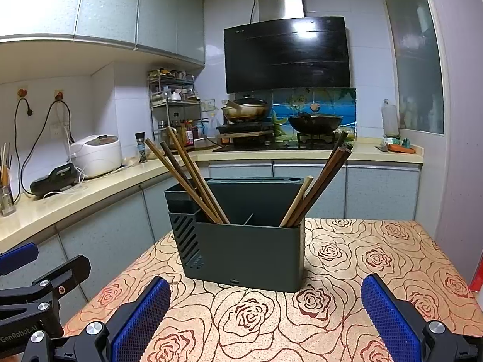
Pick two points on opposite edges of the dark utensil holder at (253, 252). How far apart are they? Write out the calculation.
Actual span ≈ 17.4 cm
Edges: (234, 178), (234, 284)
Span in the image = 284 - 178 = 106 px
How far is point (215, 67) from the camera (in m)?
1.58
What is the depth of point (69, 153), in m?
0.92
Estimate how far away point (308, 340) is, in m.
0.27
